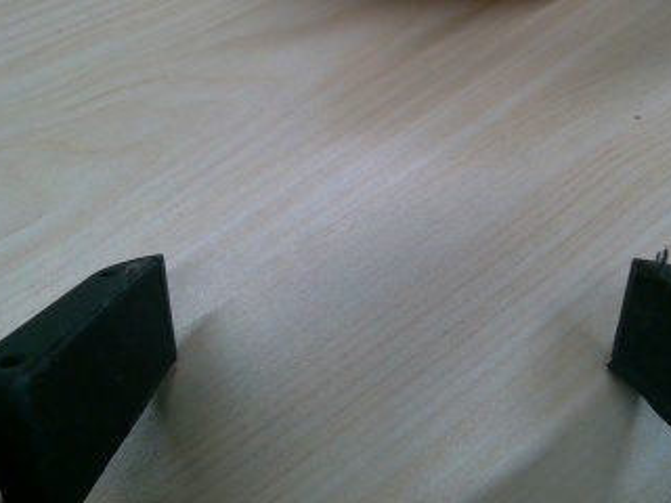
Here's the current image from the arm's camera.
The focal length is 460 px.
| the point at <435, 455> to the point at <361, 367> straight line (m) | 0.023 |
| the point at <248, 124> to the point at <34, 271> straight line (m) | 0.065 |
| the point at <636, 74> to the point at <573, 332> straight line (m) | 0.084 |
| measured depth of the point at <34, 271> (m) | 0.112 |
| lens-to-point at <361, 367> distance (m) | 0.099 |
